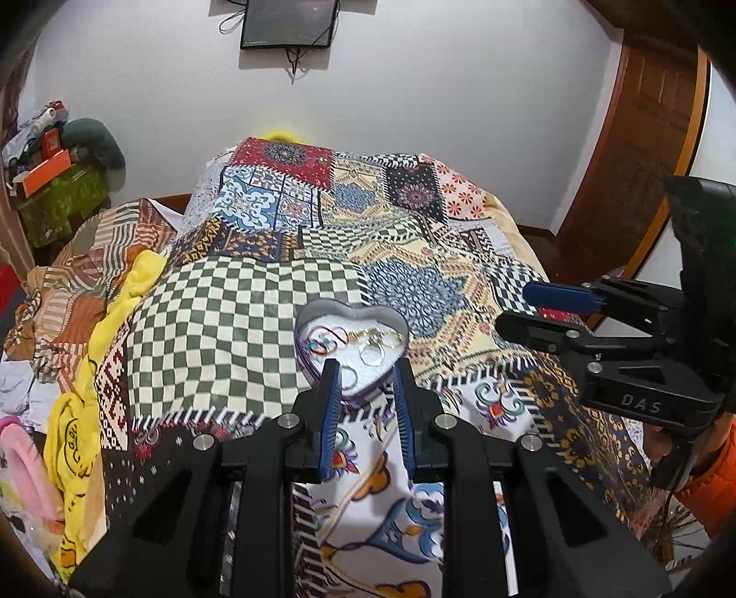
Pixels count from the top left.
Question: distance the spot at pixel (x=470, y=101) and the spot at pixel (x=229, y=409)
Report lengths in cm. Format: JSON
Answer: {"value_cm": 165.1}

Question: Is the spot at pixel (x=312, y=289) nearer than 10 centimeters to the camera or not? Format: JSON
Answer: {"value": false}

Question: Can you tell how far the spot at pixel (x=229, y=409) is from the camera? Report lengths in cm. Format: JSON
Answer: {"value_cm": 18.4}

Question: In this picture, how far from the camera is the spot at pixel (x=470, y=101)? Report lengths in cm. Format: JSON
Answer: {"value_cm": 118.6}

